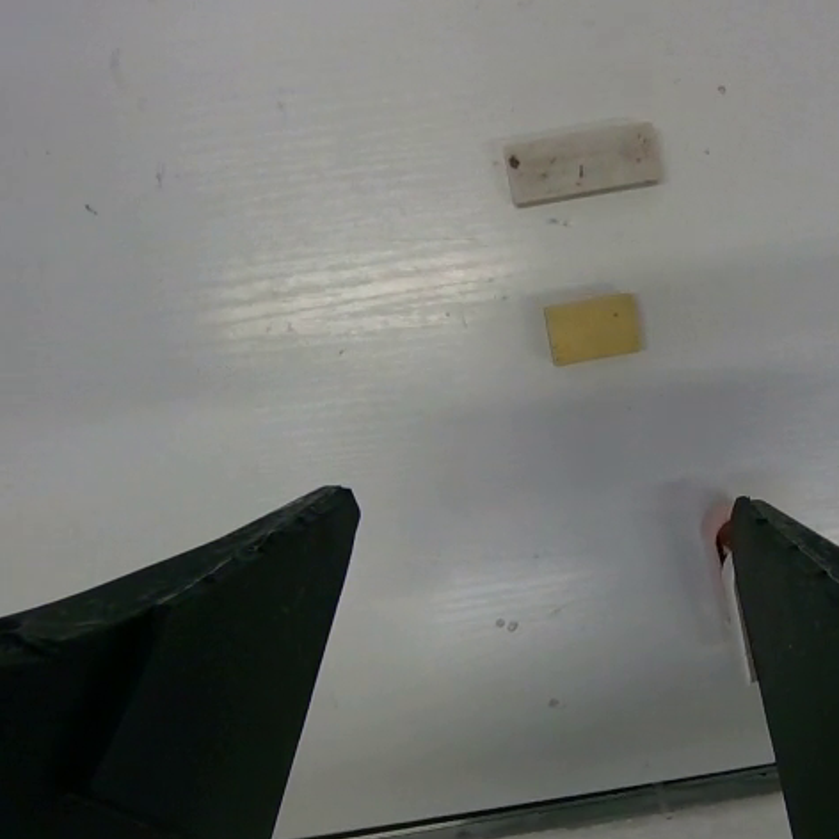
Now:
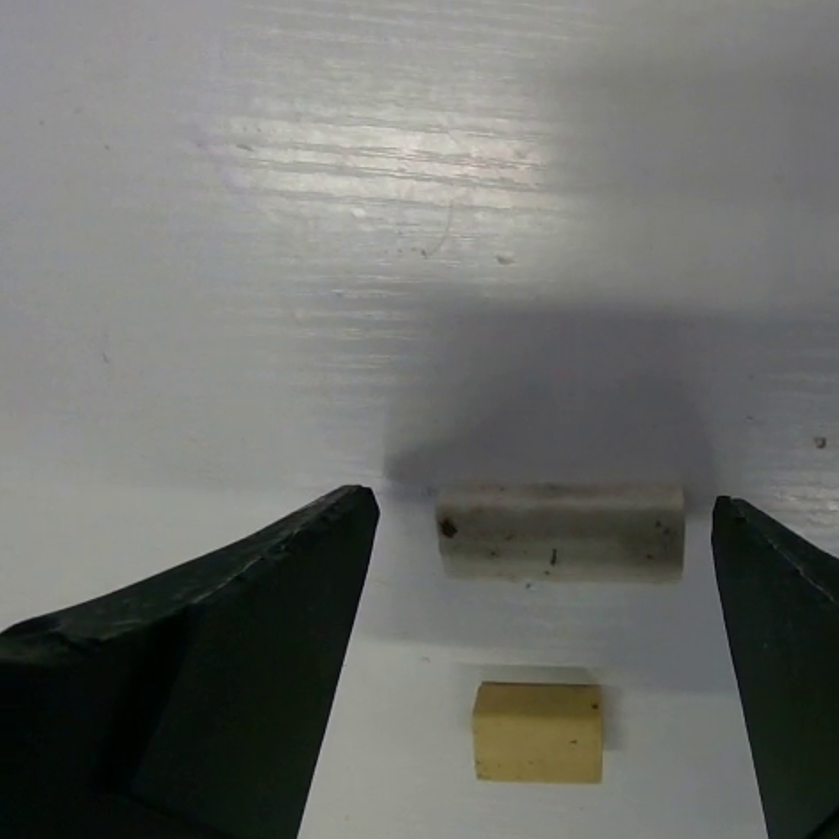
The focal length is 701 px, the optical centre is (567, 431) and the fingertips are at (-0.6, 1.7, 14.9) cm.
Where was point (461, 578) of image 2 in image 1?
[524, 206]
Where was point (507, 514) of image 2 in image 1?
[549, 144]
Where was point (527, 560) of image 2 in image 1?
[565, 177]
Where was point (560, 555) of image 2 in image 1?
[585, 169]
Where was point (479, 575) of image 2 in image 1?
[536, 196]
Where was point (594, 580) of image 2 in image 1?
[608, 187]
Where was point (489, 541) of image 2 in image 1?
[540, 166]
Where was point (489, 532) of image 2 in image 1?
[540, 159]
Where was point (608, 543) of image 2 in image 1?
[612, 155]
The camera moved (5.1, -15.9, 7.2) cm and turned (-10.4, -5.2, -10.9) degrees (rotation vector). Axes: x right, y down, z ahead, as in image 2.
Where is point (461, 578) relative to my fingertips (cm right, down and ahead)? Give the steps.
In image 1: (524, 206)
Lens distortion: small
Corrected for the turn = (524, 206) rotated by (10.4, 5.2, 10.9) degrees = (646, 57)
Disparity in y = 57 − 578 = -521 px
Pixels from centre = 57 − 431 = -374 px
Depth = (focal length × move down − pixels from centre × move ahead) ÷ disparity = (701 × (-15.9) − (-374) × 7.2) ÷ (-521) = (-11145.9 − (-2692.8)) ÷ (-521) = -8453.1 ÷ (-521) = 16.2 cm
Right of the camera = (x − centre x) × depth ÷ focal length = (461 − 567) × 16.2 ÷ 701 = -2.4 cm
Down from the camera = (y − centre y) × depth ÷ focal length = (578 − 431) × 16.2 ÷ 701 = 3.4 cm
Offset = (right, down, depth) − fingertips = (-2.4, 3.4, 16.2) − (-0.6, 1.7, 14.9) = (-1.8, 1.7, 1.3) cm
Would closing now pinch that exact spot? no
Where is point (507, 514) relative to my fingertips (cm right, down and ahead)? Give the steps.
In image 1: (549, 144)
Lens distortion: small
Corrected for the turn = (549, 144) rotated by (10.4, 5.2, 10.9) degrees = (687, -12)
Disparity in y = -12 − 514 = -526 px
Pixels from centre = -12 − 431 = -443 px
Depth = (focal length × move down − pixels from centre × move ahead) ÷ disparity = (701 × (-15.9) − (-443) × 7.2) ÷ (-526) = (-11145.9 − (-3189.6)) ÷ (-526) = -7956.3 ÷ (-526) = 15.1 cm
Right of the camera = (x − centre x) × depth ÷ focal length = (507 − 567) × 15.1 ÷ 701 = -1.3 cm
Down from the camera = (y − centre y) × depth ÷ focal length = (514 − 431) × 15.1 ÷ 701 = 1.8 cm
Offset = (right, down, depth) − fingertips = (-1.3, 1.8, 15.1) − (-0.6, 1.7, 14.9) = (-0.7, 0.1, 0.2) cm
Would closing now pinch that exact spot? yes
